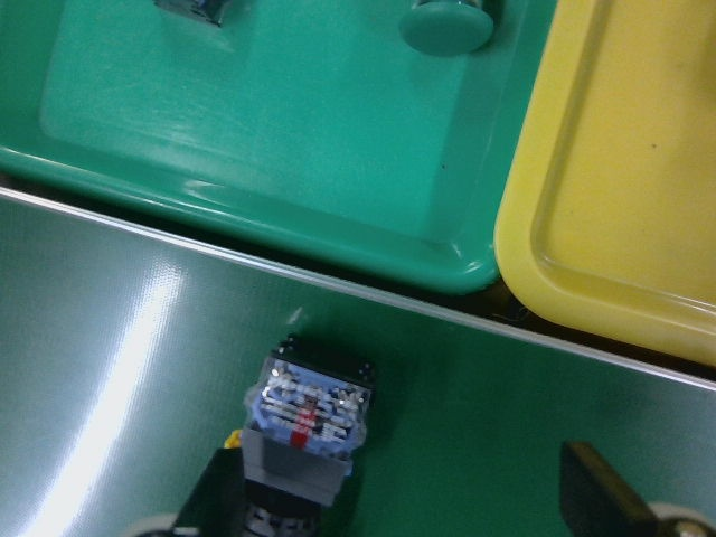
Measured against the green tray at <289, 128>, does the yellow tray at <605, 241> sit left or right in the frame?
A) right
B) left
A) right

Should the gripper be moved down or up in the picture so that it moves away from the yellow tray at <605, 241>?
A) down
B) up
A) down

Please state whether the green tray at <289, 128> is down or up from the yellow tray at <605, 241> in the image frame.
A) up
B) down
A) up

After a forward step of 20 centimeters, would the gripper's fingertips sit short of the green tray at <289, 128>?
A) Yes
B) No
B) No

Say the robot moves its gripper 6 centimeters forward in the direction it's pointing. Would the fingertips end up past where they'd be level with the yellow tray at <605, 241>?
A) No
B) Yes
A) No

